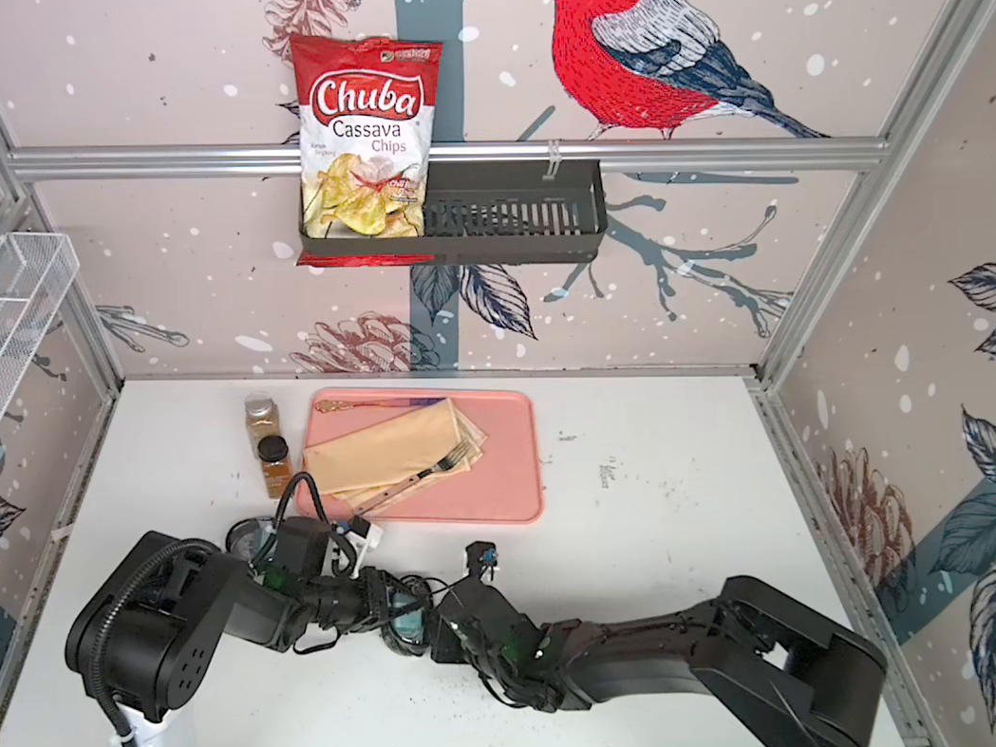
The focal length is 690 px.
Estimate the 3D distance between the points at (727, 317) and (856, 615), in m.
0.516
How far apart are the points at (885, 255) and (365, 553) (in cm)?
86.6
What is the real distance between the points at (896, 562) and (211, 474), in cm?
100.9
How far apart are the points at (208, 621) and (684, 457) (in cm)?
84.7
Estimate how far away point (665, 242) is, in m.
1.083
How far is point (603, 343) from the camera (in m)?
1.224
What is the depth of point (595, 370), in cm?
126.6
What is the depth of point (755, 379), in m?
1.253
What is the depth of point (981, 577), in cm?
81.2
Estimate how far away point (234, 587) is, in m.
0.559
